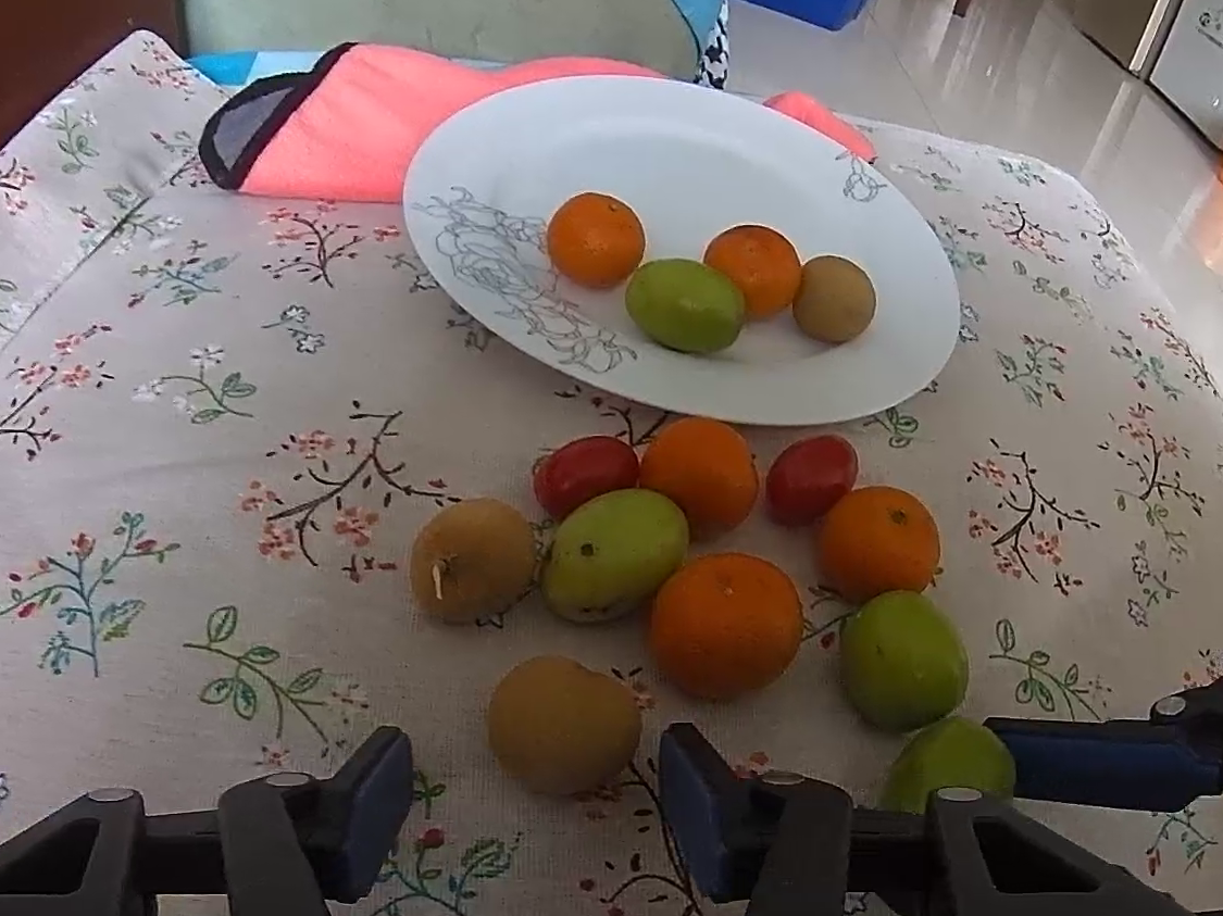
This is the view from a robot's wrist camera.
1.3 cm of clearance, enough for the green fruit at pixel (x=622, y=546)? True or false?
false
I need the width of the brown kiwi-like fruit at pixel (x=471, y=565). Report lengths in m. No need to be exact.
0.03 m
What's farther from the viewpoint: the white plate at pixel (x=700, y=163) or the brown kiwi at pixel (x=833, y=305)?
the white plate
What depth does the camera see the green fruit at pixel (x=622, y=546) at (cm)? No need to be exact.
18 cm
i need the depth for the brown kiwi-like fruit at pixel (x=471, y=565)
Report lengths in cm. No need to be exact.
17 cm
